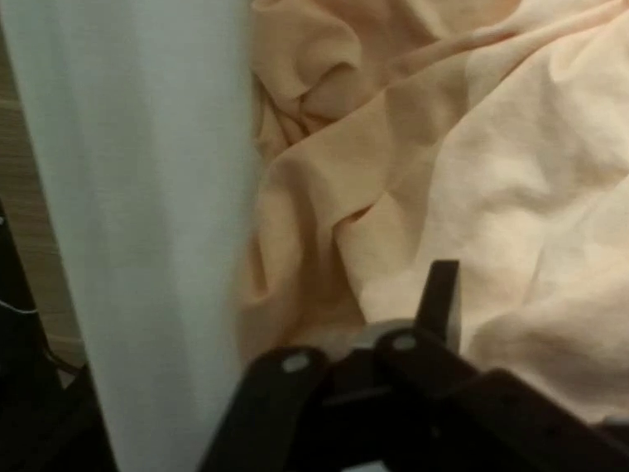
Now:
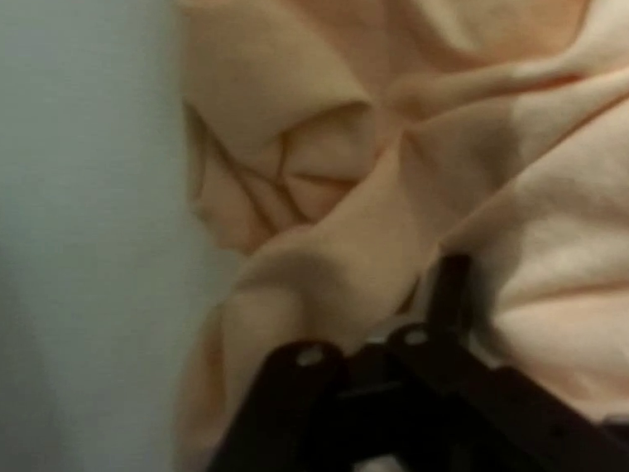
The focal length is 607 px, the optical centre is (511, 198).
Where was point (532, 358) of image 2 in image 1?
[479, 251]
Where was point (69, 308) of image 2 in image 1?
[186, 205]
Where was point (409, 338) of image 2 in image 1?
on the gripper
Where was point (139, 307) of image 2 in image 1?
[223, 212]
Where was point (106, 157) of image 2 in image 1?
[211, 112]
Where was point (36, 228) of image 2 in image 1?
[173, 152]
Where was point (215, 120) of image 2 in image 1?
[275, 91]
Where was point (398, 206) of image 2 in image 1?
[394, 152]
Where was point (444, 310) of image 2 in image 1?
on the gripper
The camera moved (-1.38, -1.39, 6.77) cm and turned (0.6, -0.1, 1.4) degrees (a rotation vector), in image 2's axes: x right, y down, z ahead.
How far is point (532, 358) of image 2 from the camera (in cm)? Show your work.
Same point in image 1: (479, 251)
Lens distortion: small
Without the rotation = (479, 251) rotated by (-0.6, 0.1, -1.4) degrees = (481, 258)
Shift in y = 258 - 358 = -100 px
Pixels from centre = 258 - 198 = 60 px
Depth = (focal length × move down - pixels from centre × move ahead) / shift = (607 × (-1.39) - 60 × 6.77) / (-100) = (-843.73 - 406.2) / (-100) = -1249.93 / (-100) = 12.5 cm
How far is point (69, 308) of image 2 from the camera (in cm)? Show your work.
Same point in image 1: (186, 205)
Lens distortion: small
Without the rotation = (186, 205) rotated by (-0.6, 0.1, -1.4) degrees = (188, 219)
Shift in x = 188 - 69 = 119 px
Pixels from centre = 188 - 511 = -323 px
Depth = (focal length × move right - pixels from centre × move ahead) / shift = (607 × (-1.38) - (-323) × 6.77) / 119 = (-837.66 - (-2186.71)) / 119 = 1349.05 / 119 = 11.3 cm
